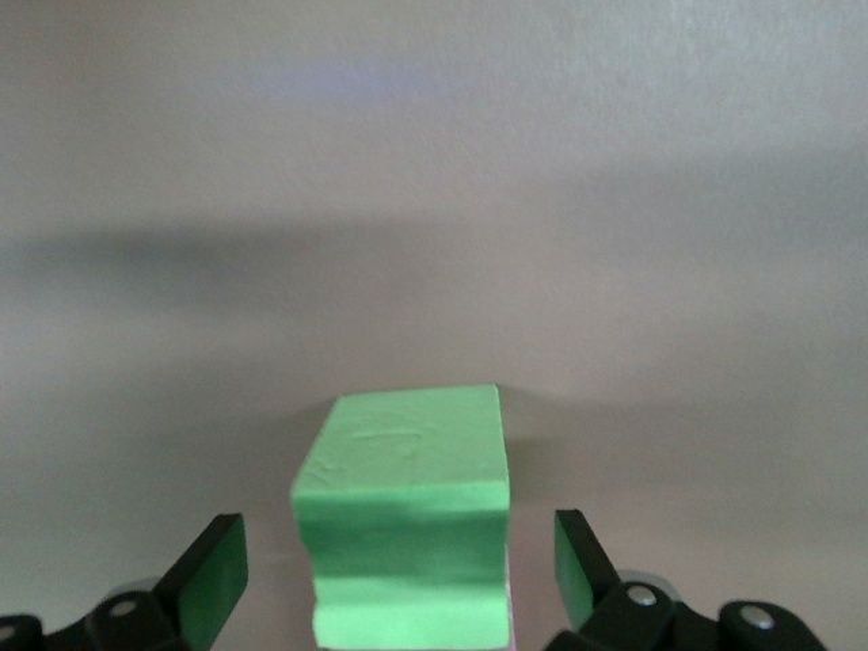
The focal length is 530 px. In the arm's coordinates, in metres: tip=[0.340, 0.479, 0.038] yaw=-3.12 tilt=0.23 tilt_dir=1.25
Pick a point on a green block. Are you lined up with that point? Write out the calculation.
Green block: at (403, 529)
Going straight down, the gripper lands at: (402, 518)
Offset right in the image ≈ 0.004 m
Offset up in the image ≈ 0.022 m (measured in the arm's xy plane; from this camera angle, the point appears below the landing spot)
Image right, in the arm's axes = (cos(yaw), sin(yaw)) = (cos(-3.12), sin(-3.12)) = (-1.000, -0.022)
Image up, in the arm's axes = (-sin(yaw), cos(yaw)) = (0.022, -1.000)
Move = offset right · image right + offset up · image up = 0.004 · (-1.000, -0.022) + 0.022 · (0.022, -1.000) = (-0.004, -0.022) m
Goal = tip + move = (0.340, 0.479) + (-0.004, -0.022) = (0.336, 0.457) m
Length of the move = √((-0.004)² + (-0.022)²) = 0.022 m
Lined up (within 0.02 m)? 0.022 ≥ 0.02, so no
